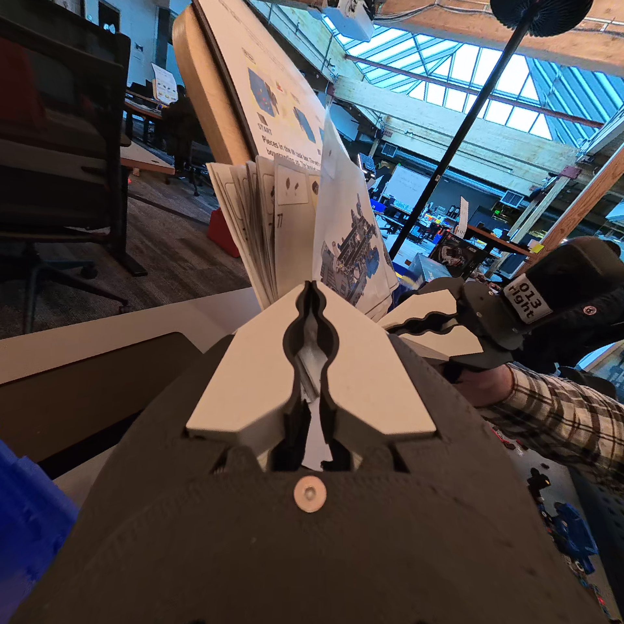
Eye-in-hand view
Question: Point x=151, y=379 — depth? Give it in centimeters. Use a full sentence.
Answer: The picture puts point x=151, y=379 at a depth of 30.8cm.

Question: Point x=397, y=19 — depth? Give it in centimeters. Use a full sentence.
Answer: The picture puts point x=397, y=19 at a depth of 355.8cm.

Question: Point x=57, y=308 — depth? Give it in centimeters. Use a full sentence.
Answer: The picture puts point x=57, y=308 at a depth of 122.1cm.

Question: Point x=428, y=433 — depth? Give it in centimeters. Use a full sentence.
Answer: The picture puts point x=428, y=433 at a depth of 6.4cm.

